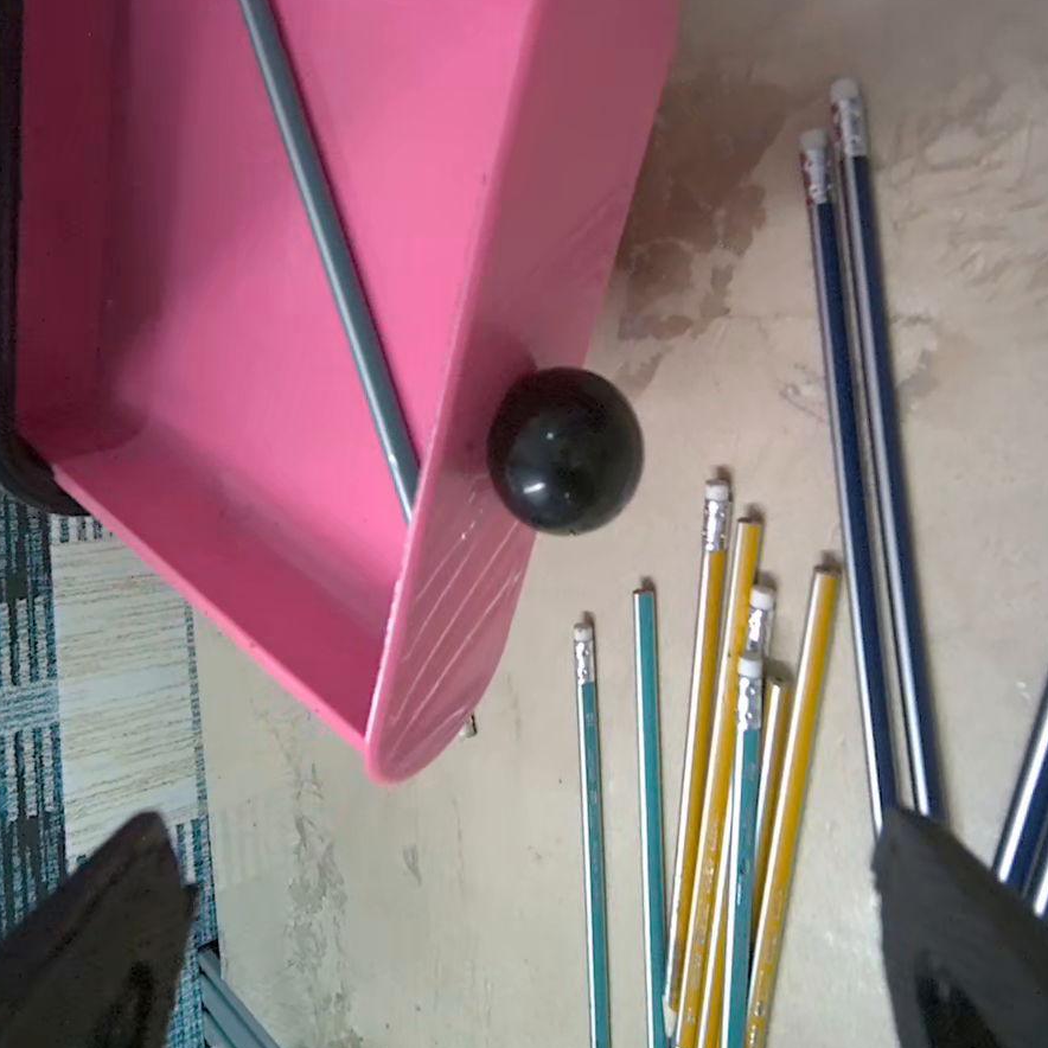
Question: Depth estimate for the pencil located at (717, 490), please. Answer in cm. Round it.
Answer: 25

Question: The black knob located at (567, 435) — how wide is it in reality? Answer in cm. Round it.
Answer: 3

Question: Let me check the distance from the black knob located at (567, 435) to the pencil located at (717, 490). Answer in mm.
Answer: 116

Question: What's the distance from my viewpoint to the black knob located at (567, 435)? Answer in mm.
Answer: 149

